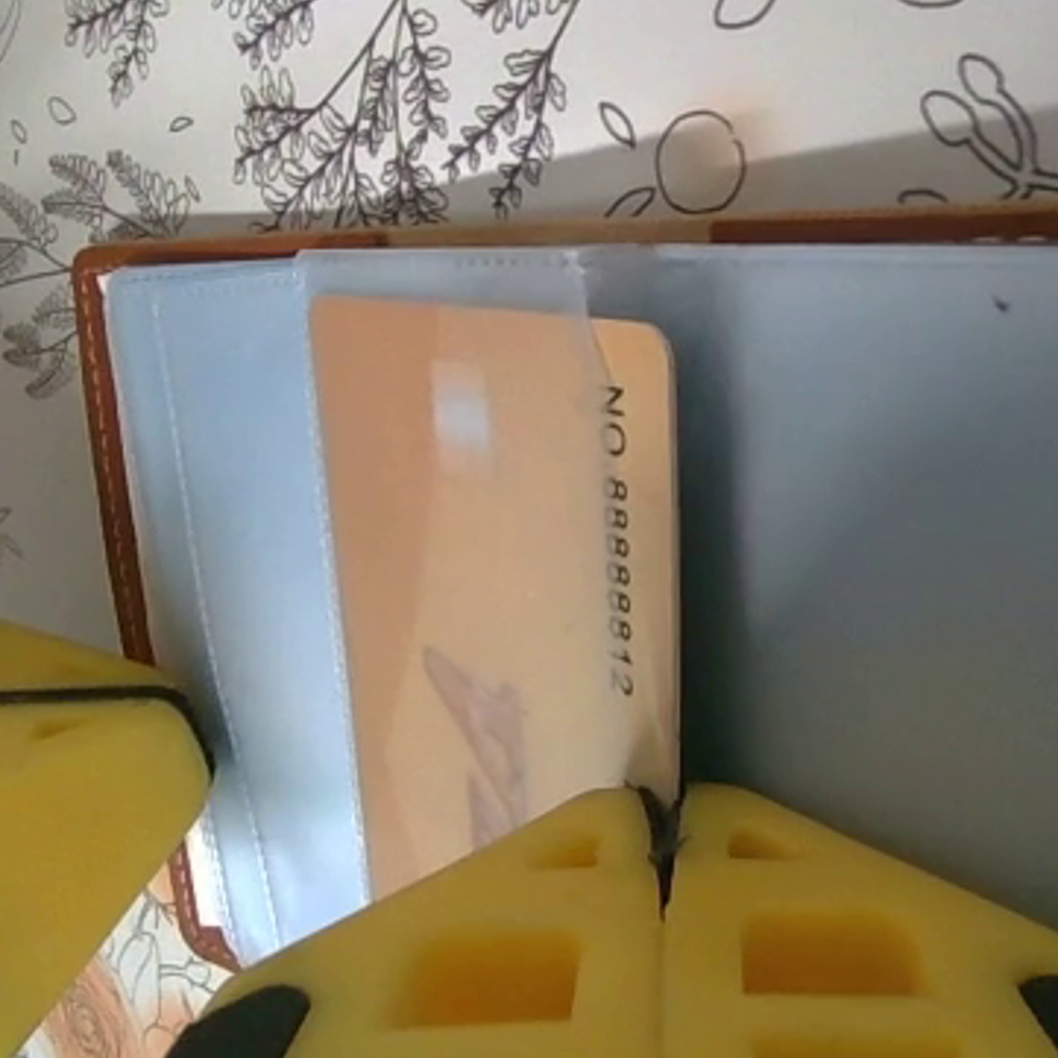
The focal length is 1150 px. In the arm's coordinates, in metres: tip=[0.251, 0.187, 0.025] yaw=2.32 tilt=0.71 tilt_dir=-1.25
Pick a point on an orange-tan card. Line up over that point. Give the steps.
Orange-tan card: at (499, 441)
Going straight down, the gripper lands at: (760, 778)
Error right in the image ≈ -0.016 m
Error up in the image ≈ 0.033 m
Image right, in the arm's axes = (cos(yaw), sin(yaw)) = (cos(2.32), sin(2.32)) = (-0.681, 0.732)
Image up, in the arm's axes = (-sin(yaw), cos(yaw)) = (-0.732, -0.681)
Move = error right × image right + error up × image up = -0.016 × (-0.681, 0.732) + 0.033 × (-0.732, -0.681) = (-0.013, -0.034) m
Goal = tip + move = (0.251, 0.187) + (-0.013, -0.034) = (0.238, 0.153) m
Distance to move = √((-0.013)² + (-0.034)²) = 0.036 m
Lined up before the move (within 0.02 m)? 0.036 ≥ 0.02, so no
